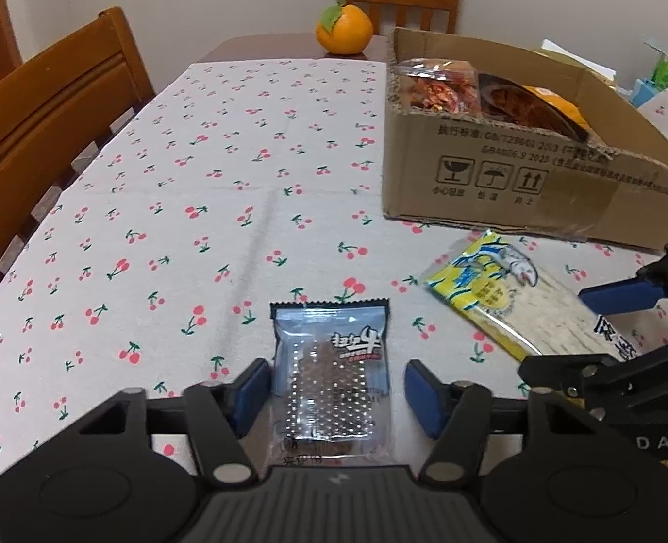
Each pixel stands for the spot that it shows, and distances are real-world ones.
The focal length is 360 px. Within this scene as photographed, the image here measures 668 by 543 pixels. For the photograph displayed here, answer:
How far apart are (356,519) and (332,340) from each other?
4.34 inches

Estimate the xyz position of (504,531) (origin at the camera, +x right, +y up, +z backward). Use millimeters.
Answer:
(26, -40, -41)

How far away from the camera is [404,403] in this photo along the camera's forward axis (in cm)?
15.2

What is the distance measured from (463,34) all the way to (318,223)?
1229 millimetres

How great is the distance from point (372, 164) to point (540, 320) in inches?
6.72

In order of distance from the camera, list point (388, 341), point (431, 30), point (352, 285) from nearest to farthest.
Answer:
1. point (388, 341)
2. point (352, 285)
3. point (431, 30)

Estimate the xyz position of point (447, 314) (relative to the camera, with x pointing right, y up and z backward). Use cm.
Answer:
(6.1, -2.3, -18.7)

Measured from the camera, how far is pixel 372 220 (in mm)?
232

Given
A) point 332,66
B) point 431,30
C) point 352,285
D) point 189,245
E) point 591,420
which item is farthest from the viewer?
point 431,30

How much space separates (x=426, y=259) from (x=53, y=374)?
0.236 meters

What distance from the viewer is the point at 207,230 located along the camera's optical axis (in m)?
0.228

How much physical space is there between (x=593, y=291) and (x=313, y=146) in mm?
235

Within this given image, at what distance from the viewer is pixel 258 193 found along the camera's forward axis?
250 mm

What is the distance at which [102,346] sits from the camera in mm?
172

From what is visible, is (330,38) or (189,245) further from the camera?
(330,38)

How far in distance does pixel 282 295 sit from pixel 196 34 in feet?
4.562

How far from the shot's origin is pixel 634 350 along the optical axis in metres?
0.156

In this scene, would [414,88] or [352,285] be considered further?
[414,88]

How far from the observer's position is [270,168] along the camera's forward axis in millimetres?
269

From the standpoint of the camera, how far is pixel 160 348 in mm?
173

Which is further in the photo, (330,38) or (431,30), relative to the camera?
(431,30)

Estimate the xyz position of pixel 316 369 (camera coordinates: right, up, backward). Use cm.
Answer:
(-0.7, -4.1, -14.8)

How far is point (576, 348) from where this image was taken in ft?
0.516
